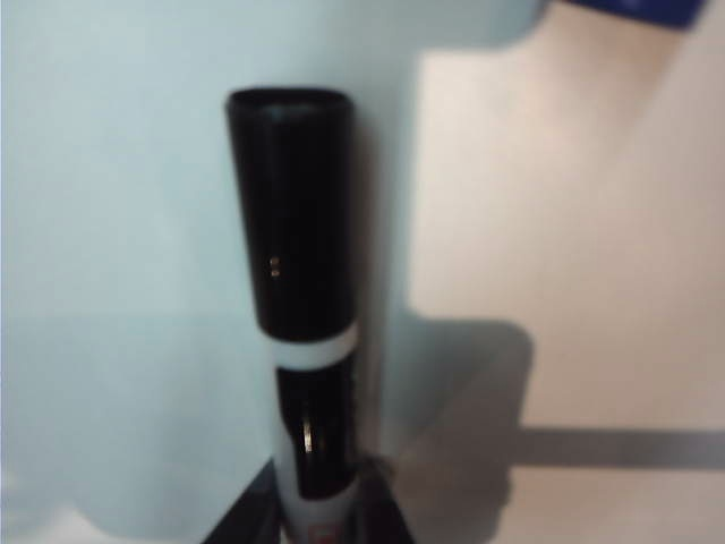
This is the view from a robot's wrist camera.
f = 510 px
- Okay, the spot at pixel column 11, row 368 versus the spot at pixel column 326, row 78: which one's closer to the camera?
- The spot at pixel column 326, row 78.
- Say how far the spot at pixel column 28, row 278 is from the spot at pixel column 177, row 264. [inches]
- ~1.0 inches.
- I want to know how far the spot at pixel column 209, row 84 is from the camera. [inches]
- ~2.6 inches.
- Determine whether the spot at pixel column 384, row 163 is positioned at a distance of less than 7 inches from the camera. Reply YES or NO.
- YES.
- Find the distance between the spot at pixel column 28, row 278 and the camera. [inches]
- ~3.2 inches.
